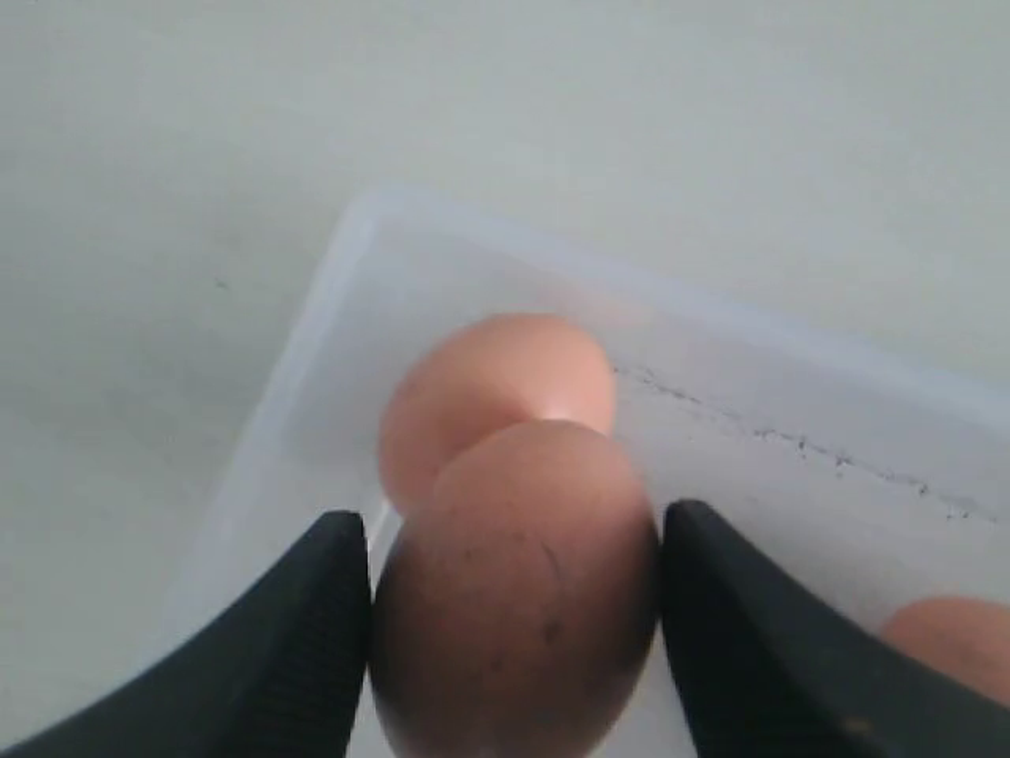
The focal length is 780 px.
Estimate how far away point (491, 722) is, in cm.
9.8
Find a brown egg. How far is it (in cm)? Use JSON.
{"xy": [513, 624], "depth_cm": 10.0}
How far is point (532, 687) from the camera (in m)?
0.10
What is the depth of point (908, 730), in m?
0.06
